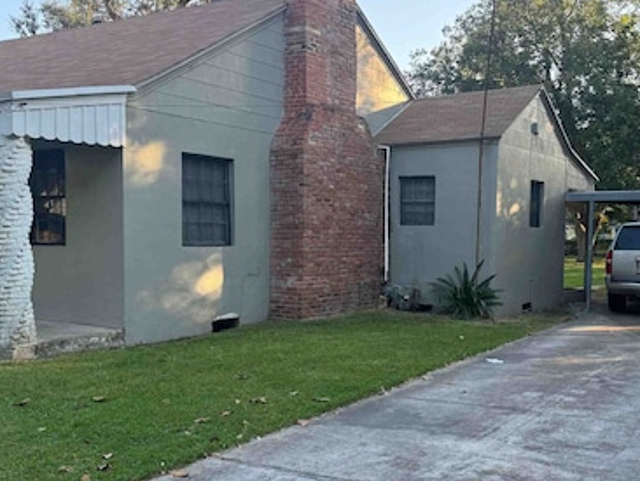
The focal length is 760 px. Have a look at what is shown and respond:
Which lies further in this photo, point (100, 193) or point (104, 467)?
point (100, 193)

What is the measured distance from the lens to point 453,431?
6.00 metres

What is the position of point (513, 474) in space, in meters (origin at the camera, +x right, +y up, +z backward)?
(1.28, -1.55, -4.89)

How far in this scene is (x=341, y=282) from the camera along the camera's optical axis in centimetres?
1313

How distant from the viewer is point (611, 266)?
13.9 meters

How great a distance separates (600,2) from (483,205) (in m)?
20.5

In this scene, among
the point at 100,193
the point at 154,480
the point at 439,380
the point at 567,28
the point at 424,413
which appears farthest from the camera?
the point at 567,28

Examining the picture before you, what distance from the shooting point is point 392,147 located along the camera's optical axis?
14636 mm

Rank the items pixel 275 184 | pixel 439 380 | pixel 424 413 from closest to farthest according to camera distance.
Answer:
pixel 424 413 → pixel 439 380 → pixel 275 184

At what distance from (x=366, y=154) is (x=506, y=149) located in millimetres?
2551

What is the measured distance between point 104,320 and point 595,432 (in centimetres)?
672

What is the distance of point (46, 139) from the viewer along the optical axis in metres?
8.98

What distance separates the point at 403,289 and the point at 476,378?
6.30m

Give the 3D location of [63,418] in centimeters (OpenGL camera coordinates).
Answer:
(-206, -145, -632)

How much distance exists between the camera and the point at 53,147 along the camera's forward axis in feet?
35.7

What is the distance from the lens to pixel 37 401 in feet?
22.8

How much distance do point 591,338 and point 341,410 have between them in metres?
5.89

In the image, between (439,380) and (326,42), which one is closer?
(439,380)

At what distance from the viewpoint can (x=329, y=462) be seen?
5.26 metres

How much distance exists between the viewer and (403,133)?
1482 centimetres

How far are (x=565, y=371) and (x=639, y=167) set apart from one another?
18512 millimetres

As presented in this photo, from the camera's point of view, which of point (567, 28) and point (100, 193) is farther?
point (567, 28)

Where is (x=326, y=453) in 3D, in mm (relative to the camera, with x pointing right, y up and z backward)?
(48, -1542, -5464)
